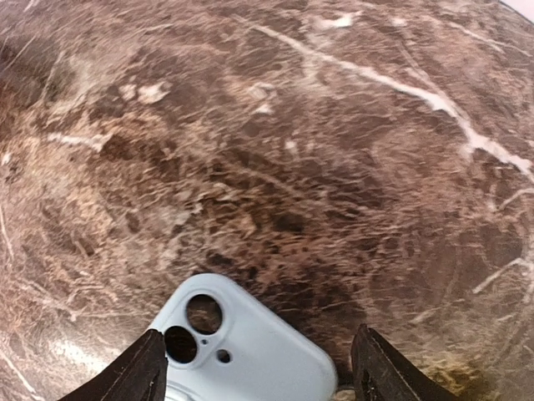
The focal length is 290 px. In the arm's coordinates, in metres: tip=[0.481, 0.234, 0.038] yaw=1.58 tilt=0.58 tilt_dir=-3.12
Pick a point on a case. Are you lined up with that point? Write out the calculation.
Case: pixel (250, 359)
Spot straight below the gripper: (260, 342)
Gap right in the image: about -0.004 m
Gap up in the image: about -0.008 m
Image right, in the arm's axes = (cos(yaw), sin(yaw)) = (cos(1.58), sin(1.58)) = (-0.009, 1.000)
Image up, in the arm's axes = (-sin(yaw), cos(yaw)) = (-1.000, -0.009)
Move = gap right * image right + gap up * image up = -0.004 * (-0.009, 1.000) + (-0.008) * (-1.000, -0.009) = (0.008, -0.004) m
Goal = tip + move = (0.481, 0.234) + (0.008, -0.004) = (0.489, 0.230) m
Distance to move = sqrt(0.008^2 + (-0.004)^2) = 0.009 m
Lined up (within 0.02 m)? 0.009 < 0.02, so yes
